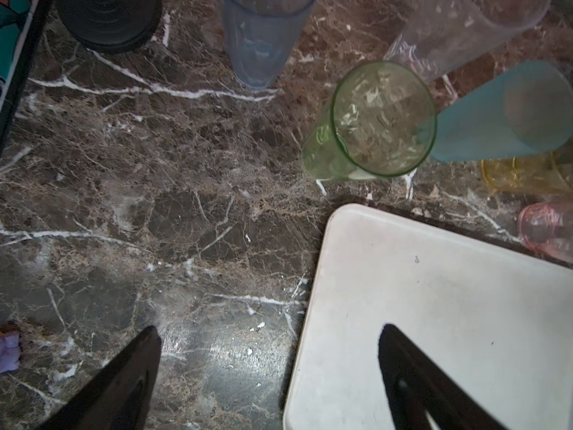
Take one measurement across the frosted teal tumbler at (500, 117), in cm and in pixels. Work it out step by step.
Real size ≈ 7.3 cm
Endpoints: (495, 78), (507, 158)
Size in the image = √((507 − 495)² + (158 − 78)²) = 81 px
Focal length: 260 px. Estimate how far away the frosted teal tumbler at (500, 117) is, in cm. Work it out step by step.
Distance from the camera = focal length × real size / size in the image = 260 × 7.3 / 81 = 23.4 cm
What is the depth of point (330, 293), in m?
0.313
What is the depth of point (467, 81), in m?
0.360
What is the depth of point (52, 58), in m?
0.298
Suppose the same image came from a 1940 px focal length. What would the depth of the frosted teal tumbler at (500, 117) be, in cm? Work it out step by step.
Distance from the camera = focal length × real size / size in the image = 1940 × 7.3 / 81 = 174.8 cm
